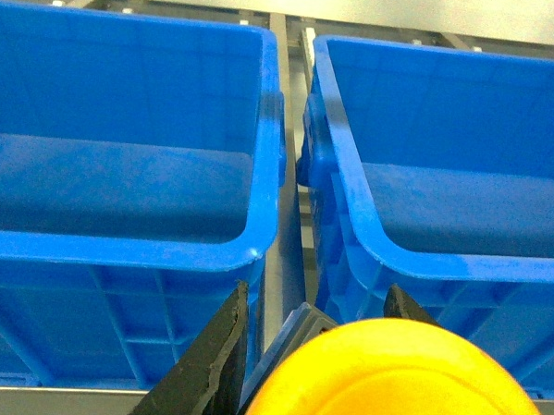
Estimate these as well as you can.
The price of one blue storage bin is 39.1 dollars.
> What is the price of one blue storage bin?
39.1 dollars
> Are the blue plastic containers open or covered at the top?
They are open at the top.
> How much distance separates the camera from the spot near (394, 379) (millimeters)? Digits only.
64
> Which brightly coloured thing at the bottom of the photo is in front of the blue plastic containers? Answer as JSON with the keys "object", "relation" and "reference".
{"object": "rounded yellow-orange thing", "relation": "in front of", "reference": "blue plastic containers"}
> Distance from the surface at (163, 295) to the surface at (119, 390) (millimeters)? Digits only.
119
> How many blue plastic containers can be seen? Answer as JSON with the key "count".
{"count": 2}
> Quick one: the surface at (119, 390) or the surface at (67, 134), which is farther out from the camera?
surface at (67, 134)
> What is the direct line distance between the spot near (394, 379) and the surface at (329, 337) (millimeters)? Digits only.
13
